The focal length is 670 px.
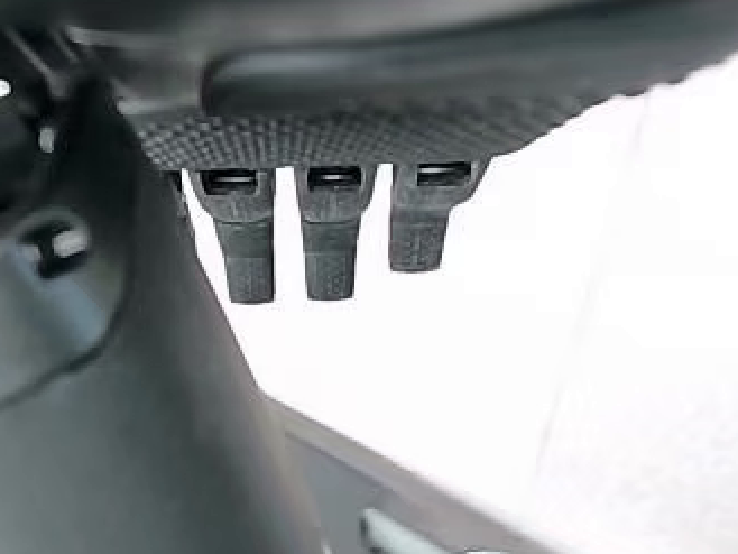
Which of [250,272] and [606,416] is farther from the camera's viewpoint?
[606,416]

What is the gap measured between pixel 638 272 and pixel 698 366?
8.2cm

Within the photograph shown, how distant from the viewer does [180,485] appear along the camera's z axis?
58mm

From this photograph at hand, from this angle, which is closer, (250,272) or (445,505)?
(250,272)

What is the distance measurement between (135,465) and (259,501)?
0.053 ft

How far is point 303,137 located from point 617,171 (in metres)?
0.534

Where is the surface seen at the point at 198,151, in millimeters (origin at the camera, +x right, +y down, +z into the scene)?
(-21, -15, 81)

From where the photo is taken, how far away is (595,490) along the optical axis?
1.950 ft

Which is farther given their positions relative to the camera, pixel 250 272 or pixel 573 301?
pixel 573 301

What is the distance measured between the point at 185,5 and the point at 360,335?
2.257 feet

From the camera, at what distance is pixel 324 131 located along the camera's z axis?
7.9 centimetres

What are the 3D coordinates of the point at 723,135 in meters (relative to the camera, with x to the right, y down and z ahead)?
(0.237, -0.093, 0.536)

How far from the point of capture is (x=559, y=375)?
60.7 cm

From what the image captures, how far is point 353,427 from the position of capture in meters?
0.748

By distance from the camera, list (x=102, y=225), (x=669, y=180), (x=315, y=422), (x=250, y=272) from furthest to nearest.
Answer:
(x=315, y=422) > (x=669, y=180) > (x=250, y=272) > (x=102, y=225)

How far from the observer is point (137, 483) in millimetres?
55

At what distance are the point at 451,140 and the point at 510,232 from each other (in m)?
0.550

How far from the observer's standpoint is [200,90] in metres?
0.062

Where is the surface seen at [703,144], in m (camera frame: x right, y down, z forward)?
(0.228, -0.089, 0.543)

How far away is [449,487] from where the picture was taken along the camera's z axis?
0.680m

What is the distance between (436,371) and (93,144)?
639 mm

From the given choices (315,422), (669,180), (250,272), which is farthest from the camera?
(315,422)

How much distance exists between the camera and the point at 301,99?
64 mm
